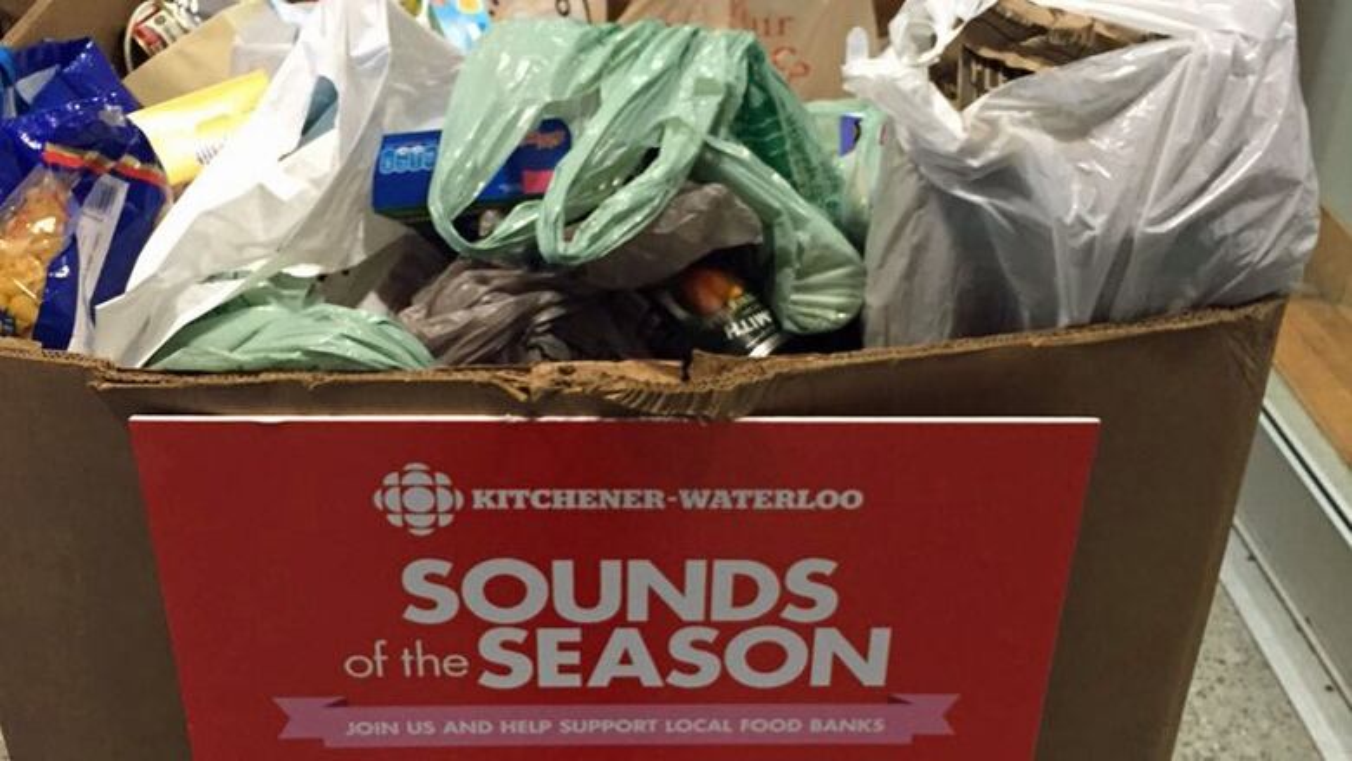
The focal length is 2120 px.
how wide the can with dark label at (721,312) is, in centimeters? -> 6 cm
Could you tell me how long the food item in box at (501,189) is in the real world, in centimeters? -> 16 cm
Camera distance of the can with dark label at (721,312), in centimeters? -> 171 cm
